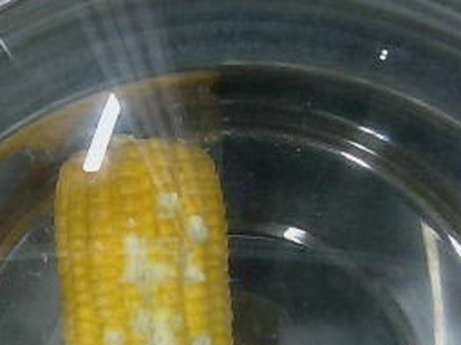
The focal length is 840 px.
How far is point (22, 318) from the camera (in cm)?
24.7
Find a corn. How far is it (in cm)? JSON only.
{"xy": [140, 224], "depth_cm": 22.5}
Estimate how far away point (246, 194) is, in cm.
26.0
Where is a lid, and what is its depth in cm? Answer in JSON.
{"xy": [185, 161], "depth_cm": 22.8}
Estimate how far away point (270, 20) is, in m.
0.20
